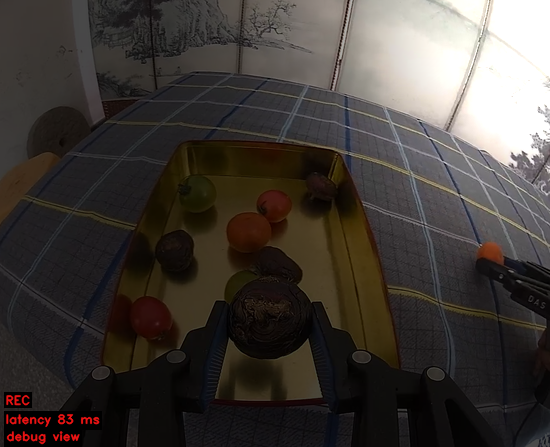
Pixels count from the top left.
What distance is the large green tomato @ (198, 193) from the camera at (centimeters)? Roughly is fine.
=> 23
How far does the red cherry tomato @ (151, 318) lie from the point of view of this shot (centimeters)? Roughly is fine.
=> 14
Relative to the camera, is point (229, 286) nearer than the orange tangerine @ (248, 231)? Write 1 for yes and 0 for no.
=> 1
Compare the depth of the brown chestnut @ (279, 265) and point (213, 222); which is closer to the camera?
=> brown chestnut @ (279, 265)
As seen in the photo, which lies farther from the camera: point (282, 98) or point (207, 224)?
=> point (282, 98)
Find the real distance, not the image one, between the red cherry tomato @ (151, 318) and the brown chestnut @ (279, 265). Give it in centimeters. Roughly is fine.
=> 10
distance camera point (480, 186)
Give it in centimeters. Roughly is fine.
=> 39
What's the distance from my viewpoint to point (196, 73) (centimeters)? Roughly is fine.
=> 62
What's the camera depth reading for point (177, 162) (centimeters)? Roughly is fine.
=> 24
